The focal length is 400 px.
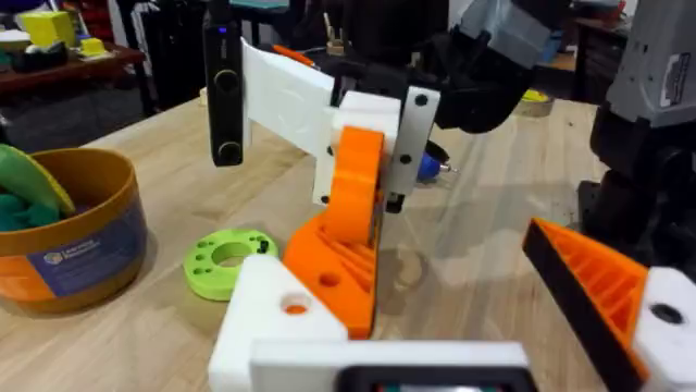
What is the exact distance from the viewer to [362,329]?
134 millimetres

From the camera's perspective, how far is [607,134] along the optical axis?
1.245 feet

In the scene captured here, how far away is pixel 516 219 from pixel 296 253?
39.8 centimetres

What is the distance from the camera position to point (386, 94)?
23.3 centimetres

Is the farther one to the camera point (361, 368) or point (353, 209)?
point (353, 209)

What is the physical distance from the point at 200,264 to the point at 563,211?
437mm

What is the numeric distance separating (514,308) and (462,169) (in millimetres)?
264

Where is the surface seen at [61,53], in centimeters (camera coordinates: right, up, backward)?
(-90.6, 46.7, -126.5)

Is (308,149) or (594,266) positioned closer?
(594,266)

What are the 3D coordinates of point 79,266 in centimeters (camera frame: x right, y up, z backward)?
(-21.3, -5.3, -31.8)

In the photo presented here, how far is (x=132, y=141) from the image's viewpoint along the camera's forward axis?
0.627 metres

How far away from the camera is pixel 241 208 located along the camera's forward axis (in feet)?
1.585

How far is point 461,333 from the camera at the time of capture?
34.2cm

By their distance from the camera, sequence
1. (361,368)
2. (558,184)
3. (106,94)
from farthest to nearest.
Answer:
(106,94)
(558,184)
(361,368)

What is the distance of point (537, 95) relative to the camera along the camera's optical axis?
2.660 feet

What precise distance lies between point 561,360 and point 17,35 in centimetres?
188.2

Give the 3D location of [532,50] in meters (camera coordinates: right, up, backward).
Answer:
(0.133, 0.106, -0.282)

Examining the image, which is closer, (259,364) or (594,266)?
(259,364)

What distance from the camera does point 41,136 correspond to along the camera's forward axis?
247.3cm

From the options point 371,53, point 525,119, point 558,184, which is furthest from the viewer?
point 525,119

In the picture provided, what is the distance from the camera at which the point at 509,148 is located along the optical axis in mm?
654

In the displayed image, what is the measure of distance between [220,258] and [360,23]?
0.255 m

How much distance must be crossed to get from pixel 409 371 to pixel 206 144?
58.0 centimetres
